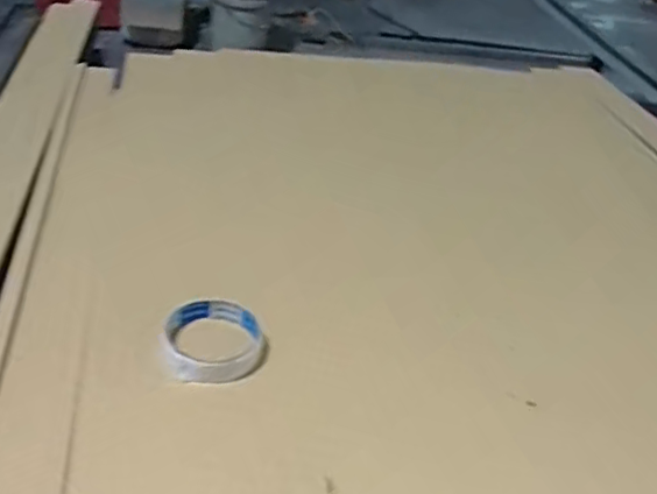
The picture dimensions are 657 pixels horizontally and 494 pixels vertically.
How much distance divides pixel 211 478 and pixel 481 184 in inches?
36.17

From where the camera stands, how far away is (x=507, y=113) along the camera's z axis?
126.7cm

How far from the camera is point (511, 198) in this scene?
1.31m

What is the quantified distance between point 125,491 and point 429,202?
36.09 inches

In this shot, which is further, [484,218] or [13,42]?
[484,218]

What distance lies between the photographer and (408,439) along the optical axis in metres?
0.62

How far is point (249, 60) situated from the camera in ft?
3.39

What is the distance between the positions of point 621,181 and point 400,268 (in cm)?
44.7

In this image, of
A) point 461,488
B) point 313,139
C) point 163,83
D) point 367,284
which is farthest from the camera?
point 367,284

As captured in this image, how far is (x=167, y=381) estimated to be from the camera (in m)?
0.55

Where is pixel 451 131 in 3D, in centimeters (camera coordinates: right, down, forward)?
(22.1, -20.8, 125.4)

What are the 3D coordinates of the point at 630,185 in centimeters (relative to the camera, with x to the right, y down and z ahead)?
(56.2, -11.4, 129.8)

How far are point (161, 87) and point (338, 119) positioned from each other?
0.31 meters

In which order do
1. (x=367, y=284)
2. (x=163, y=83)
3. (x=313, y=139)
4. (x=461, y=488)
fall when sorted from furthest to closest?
(x=367, y=284), (x=313, y=139), (x=163, y=83), (x=461, y=488)

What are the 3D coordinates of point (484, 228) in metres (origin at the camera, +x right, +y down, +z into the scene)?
(0.293, -0.034, 1.316)

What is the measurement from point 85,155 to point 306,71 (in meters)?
0.39

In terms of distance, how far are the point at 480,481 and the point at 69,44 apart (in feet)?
2.88

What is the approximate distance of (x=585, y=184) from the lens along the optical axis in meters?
1.33

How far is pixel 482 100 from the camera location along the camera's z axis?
1.25 m

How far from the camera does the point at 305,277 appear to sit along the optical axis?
125.9 cm

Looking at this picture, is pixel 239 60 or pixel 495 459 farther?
pixel 239 60

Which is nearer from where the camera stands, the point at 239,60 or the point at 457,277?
the point at 239,60

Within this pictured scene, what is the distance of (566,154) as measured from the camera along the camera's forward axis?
1309 millimetres
